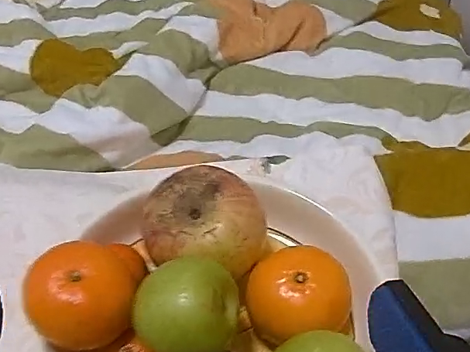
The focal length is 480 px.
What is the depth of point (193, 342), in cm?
20.2
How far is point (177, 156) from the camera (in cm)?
60.4
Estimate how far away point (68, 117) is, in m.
0.616
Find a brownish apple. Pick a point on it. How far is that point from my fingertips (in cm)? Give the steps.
Where the fingertips would meet: at (184, 288), depth ≈ 12.9 cm
Brownish apple: at (204, 213), depth ≈ 25.2 cm
Forward = object depth − fingertip depth = 25.2 − 12.9 = 12.3 cm
Right of the fingertips ≈ 1.1 cm
Down from the fingertips ≈ -0.7 cm
Distance = √(forward² + right² + down²) = √(12.3² + 1.1² + (-0.7)²) = 12.4 cm
